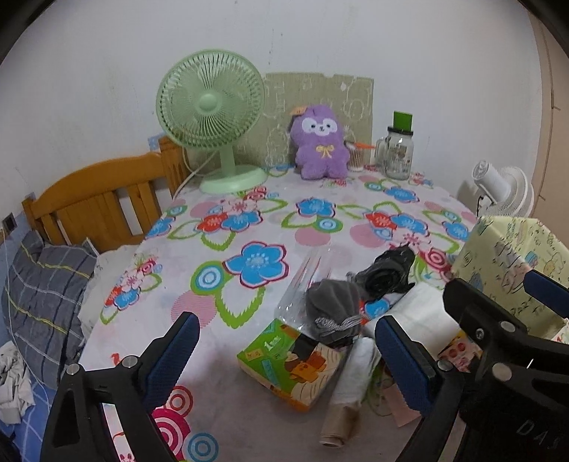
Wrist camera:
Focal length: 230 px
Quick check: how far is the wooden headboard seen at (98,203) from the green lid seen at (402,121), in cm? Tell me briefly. roughly 99.7 cm
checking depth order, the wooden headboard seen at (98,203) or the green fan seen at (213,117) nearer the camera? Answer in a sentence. The nearer one is the green fan.
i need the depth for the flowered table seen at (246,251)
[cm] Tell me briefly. Estimated at 32.0 cm.
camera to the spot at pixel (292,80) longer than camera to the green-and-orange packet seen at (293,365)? yes
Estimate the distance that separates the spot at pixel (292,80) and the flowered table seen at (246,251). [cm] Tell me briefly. Straight line: 51.0 cm.
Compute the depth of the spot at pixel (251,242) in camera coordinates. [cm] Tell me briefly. Roughly 34.0 cm from the viewpoint.
